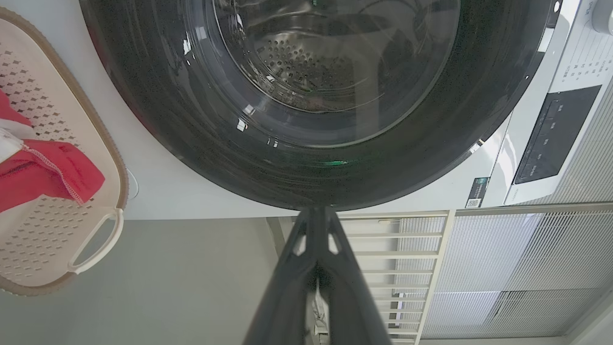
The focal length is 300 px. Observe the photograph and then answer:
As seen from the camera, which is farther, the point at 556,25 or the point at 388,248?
the point at 388,248

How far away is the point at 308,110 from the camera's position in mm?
424

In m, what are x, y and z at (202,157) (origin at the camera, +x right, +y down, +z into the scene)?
(-0.138, -0.020, 0.401)

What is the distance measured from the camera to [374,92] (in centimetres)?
39.3

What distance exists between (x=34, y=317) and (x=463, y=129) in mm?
702

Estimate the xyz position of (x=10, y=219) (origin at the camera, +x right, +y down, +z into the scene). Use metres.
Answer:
(-0.423, 0.067, 0.414)

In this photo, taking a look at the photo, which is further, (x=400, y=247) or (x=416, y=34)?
(x=400, y=247)

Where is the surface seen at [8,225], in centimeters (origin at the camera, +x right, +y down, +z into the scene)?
(-42.4, 7.4, 41.2)

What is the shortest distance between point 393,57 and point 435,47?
4.9 cm

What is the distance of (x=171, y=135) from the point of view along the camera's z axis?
1.257 feet

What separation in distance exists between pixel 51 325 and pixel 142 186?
1.004ft

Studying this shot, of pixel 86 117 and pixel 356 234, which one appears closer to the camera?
pixel 86 117

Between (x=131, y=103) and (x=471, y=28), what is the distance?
0.393m

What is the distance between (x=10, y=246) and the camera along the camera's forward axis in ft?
1.311

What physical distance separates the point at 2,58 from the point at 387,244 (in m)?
1.771

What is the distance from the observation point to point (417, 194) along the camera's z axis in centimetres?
41.7

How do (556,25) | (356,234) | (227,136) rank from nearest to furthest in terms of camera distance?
1. (556,25)
2. (227,136)
3. (356,234)

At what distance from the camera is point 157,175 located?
445 mm

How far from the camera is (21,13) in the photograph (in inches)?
13.70

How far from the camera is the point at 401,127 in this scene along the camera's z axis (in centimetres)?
40.1

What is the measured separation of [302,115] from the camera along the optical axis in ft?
1.402

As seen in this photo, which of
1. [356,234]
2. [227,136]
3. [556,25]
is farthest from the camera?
[356,234]

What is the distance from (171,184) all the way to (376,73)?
0.336 meters
